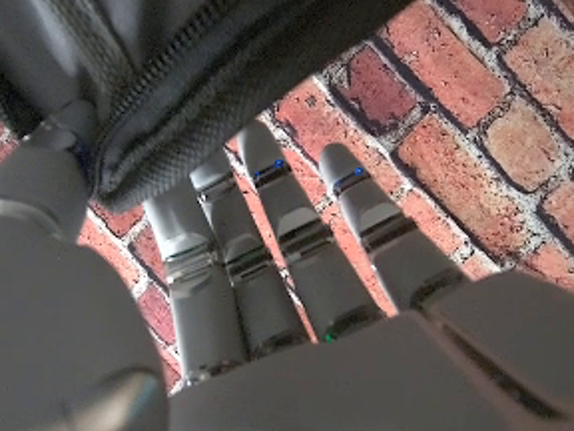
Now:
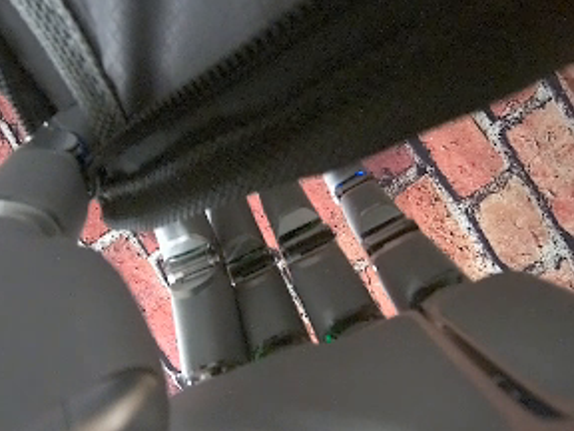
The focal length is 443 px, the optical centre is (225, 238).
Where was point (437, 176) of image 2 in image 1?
[441, 111]
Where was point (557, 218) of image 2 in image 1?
[565, 131]
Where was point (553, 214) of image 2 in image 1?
[560, 128]
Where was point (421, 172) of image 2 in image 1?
[425, 110]
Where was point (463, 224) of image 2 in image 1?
[473, 153]
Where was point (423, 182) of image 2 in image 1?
[428, 120]
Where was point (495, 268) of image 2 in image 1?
[510, 190]
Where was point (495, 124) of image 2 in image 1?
[491, 51]
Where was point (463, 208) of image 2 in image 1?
[471, 137]
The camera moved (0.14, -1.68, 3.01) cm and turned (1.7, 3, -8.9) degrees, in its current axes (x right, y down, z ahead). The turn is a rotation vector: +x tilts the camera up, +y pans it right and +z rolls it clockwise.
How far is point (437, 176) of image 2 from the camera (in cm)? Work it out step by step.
Same point in image 1: (441, 111)
Lens distortion: small, but non-square pixels can throw off triangulation
Depth by eye ≈ 49.1 cm
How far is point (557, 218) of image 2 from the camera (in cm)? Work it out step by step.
Same point in image 1: (565, 131)
Lens distortion: small, but non-square pixels can throw off triangulation
Depth by eye ≈ 48.1 cm
